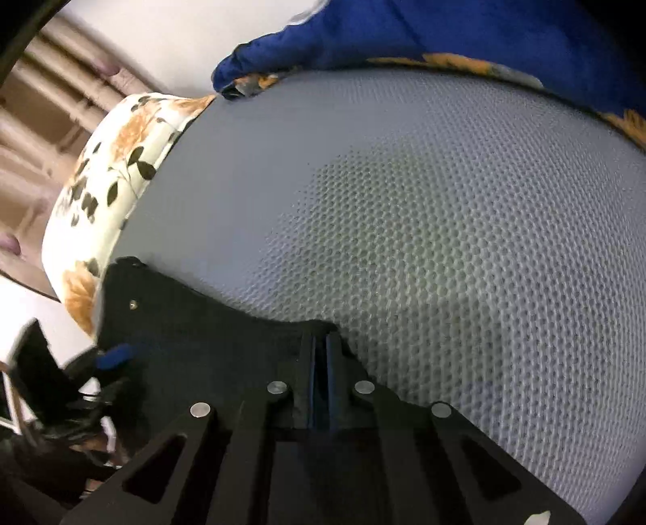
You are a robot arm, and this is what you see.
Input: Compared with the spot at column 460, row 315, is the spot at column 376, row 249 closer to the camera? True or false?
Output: False.
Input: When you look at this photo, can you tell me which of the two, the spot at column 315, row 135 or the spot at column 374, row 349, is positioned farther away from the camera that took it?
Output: The spot at column 315, row 135.
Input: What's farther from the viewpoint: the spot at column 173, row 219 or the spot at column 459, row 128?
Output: The spot at column 173, row 219.
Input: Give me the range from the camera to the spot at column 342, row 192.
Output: Roughly 0.153 m.
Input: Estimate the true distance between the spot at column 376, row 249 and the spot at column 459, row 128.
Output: Roughly 0.108 m.
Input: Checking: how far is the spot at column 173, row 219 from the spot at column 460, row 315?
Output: Roughly 0.307 m.
